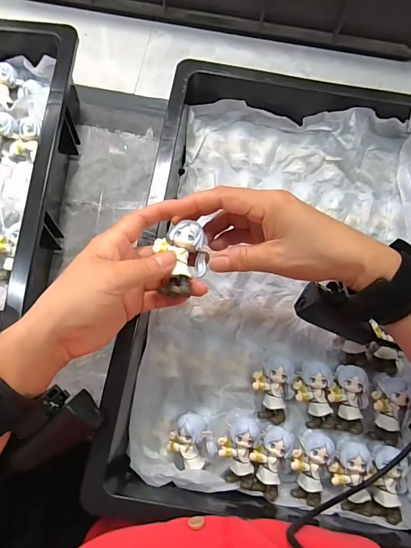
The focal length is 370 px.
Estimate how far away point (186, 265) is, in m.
0.28
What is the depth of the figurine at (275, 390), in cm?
35.4
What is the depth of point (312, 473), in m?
0.32
